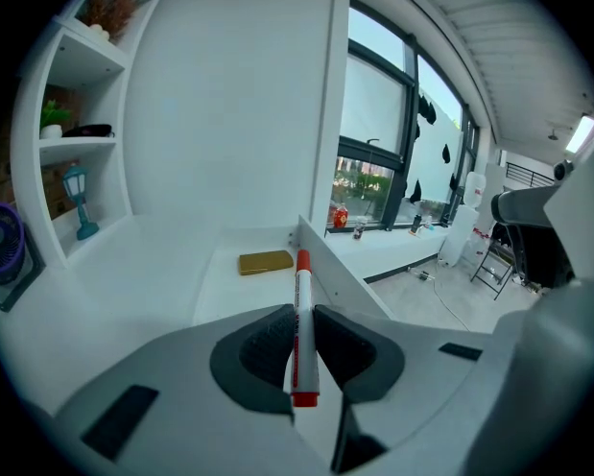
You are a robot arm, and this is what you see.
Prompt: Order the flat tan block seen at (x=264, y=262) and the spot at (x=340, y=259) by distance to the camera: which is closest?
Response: The spot at (x=340, y=259).

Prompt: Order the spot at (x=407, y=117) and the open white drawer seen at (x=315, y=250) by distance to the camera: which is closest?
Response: The open white drawer seen at (x=315, y=250).

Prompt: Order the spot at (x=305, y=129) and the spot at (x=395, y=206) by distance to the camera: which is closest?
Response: The spot at (x=305, y=129).

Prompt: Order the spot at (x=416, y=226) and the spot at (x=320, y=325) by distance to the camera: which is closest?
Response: The spot at (x=320, y=325).

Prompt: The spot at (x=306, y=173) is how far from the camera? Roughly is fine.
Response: 62cm.

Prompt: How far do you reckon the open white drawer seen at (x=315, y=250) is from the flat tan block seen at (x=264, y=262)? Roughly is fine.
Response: 14cm.

